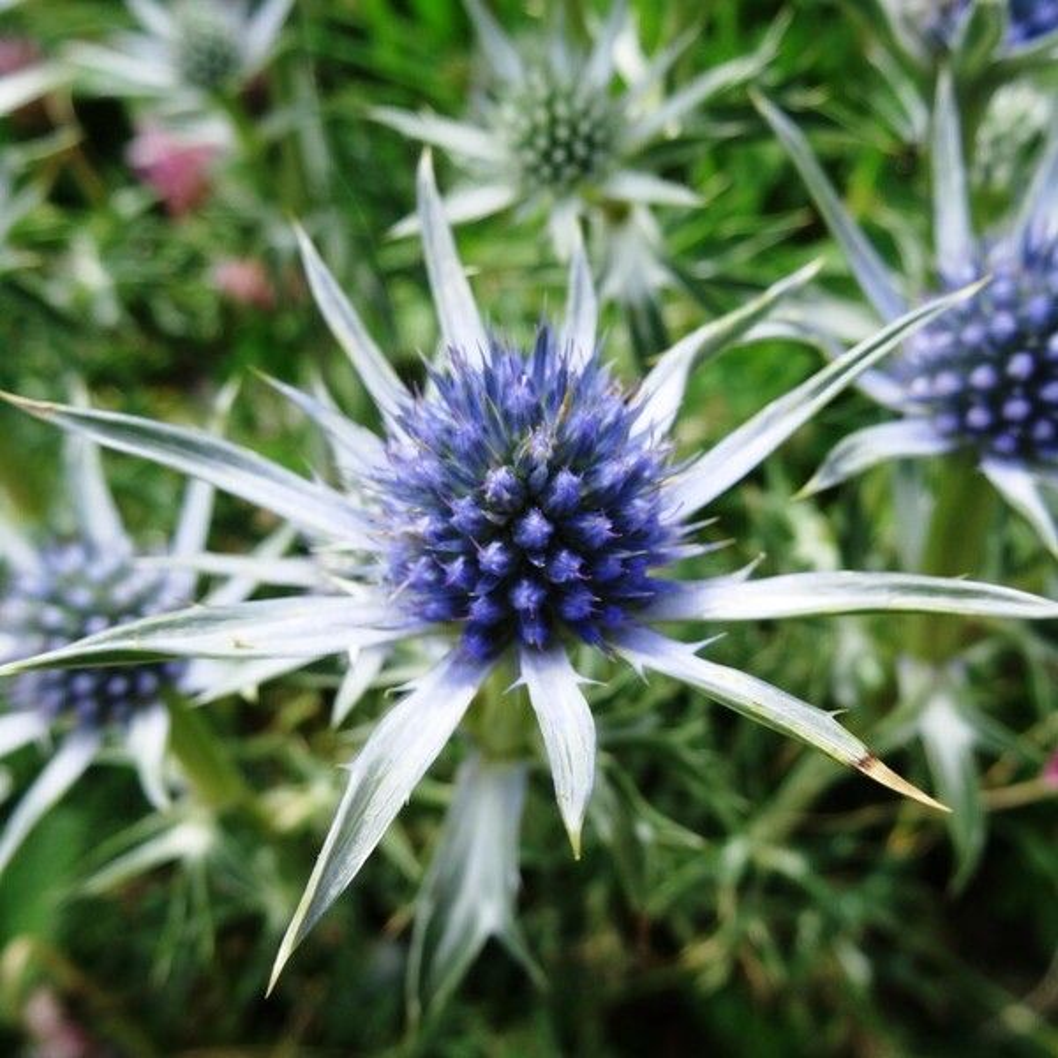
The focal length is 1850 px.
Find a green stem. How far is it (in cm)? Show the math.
Position in the image: (953, 554)
Opposite edges: (931, 662), (970, 459)
Span in the image = √((970 − 931)² + (662 − 459)²) = 207 px
Actual span ≈ 1.9 cm
Depth = focal length × actual span / span in the image = 1850 × 1.9 / 207 = 17.0 cm
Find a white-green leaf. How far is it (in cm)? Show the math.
Position in the image: (385, 787)
Opposite edges: (268, 988), (462, 656)
Span in the image = √((462 − 268)² + (988 − 656)²) = 385 px
Actual span ≈ 2.7 cm
Depth = focal length × actual span / span in the image = 1850 × 2.7 / 385 = 13.0 cm
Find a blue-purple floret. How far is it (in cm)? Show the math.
Position in the image: (526, 501)
Opposite edges: (498, 342), (543, 646)
Span in the image = √((543 − 498)² + (646 − 342)²) = 307 px
Actual span ≈ 2.4 cm
Depth = focal length × actual span / span in the image = 1850 × 2.4 / 307 = 14.5 cm
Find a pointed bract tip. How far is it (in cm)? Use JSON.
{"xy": [896, 783], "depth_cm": 12.1}
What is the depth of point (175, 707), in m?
0.17
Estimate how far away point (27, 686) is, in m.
0.17
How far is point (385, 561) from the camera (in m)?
0.14
